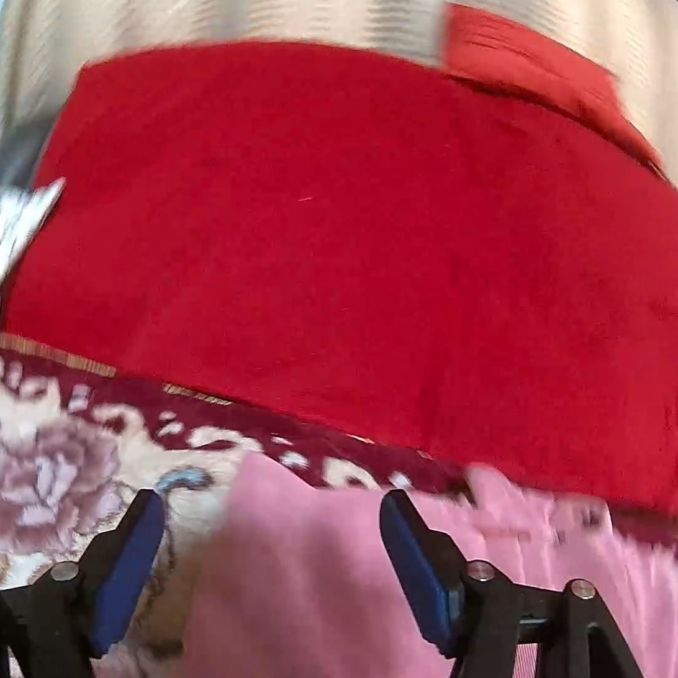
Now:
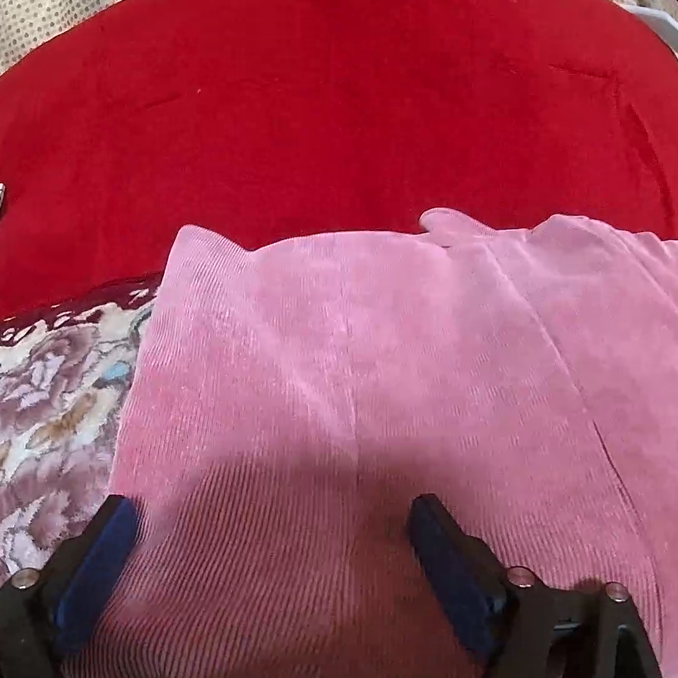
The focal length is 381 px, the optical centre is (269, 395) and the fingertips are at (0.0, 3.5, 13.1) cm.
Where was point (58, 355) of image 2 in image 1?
[70, 463]
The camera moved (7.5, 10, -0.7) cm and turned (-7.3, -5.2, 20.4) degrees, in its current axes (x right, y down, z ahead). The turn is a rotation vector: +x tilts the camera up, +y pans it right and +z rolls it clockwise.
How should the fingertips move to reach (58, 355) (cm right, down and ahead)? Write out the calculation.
Match in image 1: (70, 463)
Lens distortion: too large to triangulate
Depth by eye ≈ 29.6 cm
Right of the camera ≈ -18.4 cm
Down from the camera ≈ -3.5 cm
From the fingertips = (right, down, depth) - fingertips = (-18.4, -3.5, 29.6) - (0.0, 3.5, 13.1) = (-18.4, -7.0, 16.5) cm
Between the fingers? no
